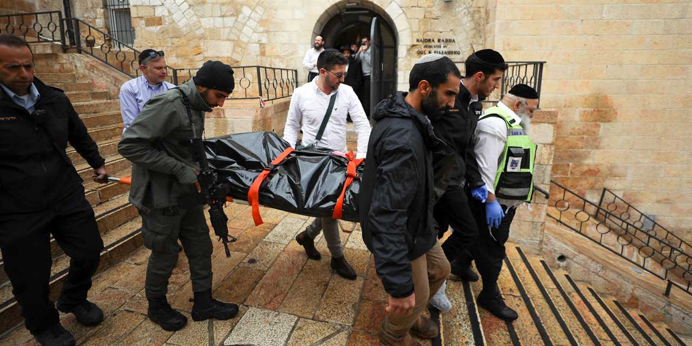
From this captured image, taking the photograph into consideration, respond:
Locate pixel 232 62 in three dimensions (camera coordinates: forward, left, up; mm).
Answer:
(9227, 2850, 2755)

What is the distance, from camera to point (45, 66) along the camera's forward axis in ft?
21.6

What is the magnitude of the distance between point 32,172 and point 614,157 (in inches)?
375

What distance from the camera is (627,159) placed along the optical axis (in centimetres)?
787

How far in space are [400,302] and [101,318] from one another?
2.23m

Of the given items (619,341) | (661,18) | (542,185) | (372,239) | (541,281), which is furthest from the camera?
(661,18)

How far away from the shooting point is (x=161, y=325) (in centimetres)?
259

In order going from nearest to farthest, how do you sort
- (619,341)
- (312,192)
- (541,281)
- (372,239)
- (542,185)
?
1. (372,239)
2. (312,192)
3. (619,341)
4. (541,281)
5. (542,185)

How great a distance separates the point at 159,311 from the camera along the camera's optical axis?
2.62 meters

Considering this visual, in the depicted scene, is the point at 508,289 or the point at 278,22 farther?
the point at 278,22

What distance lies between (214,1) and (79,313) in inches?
322

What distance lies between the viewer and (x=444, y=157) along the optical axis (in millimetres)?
2148

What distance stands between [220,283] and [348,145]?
4335mm

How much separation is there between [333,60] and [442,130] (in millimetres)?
1144

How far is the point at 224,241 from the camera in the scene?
254cm

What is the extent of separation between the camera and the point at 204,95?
2.34 metres

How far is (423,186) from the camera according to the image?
1902 mm

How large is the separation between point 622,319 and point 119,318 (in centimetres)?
597

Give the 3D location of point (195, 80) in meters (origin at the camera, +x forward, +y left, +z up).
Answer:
(2.32, 0.95, 0.58)

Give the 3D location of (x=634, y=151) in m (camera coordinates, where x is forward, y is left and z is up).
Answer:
(7.80, -6.11, 0.45)

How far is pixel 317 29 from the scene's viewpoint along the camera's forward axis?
8.94 meters

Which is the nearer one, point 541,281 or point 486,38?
point 541,281

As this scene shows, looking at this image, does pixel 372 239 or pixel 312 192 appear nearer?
pixel 372 239
